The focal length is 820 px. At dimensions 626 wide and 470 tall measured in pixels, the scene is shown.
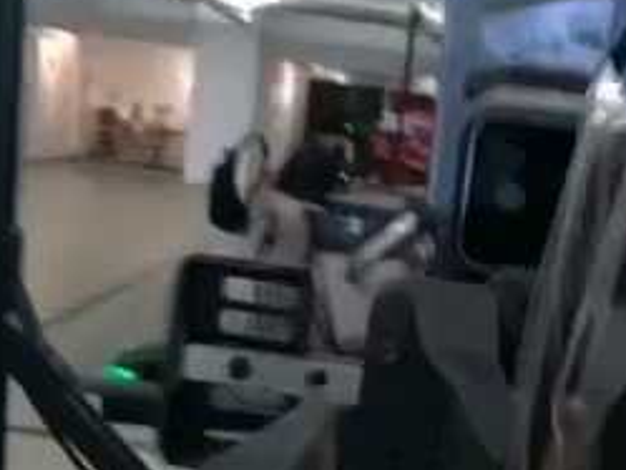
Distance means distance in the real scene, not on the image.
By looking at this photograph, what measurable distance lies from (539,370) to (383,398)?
72mm

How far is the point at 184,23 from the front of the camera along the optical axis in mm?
5147

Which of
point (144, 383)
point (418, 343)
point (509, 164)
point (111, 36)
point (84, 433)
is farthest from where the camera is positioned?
point (111, 36)

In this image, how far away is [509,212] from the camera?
23.2cm

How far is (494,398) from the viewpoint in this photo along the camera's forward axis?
161mm

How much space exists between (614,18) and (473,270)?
77.8 centimetres

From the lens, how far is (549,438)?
122mm

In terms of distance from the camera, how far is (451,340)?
18.3 centimetres

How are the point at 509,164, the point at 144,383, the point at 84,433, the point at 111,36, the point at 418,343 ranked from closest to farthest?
1. the point at 418,343
2. the point at 509,164
3. the point at 84,433
4. the point at 144,383
5. the point at 111,36

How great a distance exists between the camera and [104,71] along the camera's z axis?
5.238 m

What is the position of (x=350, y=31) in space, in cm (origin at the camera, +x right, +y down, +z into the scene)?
(24.9, -121.9, 503.4)

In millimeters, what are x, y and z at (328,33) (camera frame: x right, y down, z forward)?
(114, -1204, 5053)

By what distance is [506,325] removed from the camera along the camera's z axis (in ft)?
0.643

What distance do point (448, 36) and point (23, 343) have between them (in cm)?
97.3

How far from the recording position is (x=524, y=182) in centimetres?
23.0

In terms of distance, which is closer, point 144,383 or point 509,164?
point 509,164

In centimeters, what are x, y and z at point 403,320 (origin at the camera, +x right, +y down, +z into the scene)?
(2.2, 2.1, 19.4)

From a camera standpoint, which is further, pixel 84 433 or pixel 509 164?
pixel 84 433

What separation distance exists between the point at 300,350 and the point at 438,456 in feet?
0.213

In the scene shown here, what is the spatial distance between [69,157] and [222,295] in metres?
5.304

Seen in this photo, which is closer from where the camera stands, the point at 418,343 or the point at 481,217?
the point at 418,343

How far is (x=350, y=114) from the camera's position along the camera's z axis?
16.013 feet

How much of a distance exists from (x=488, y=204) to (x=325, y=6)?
16.324 feet
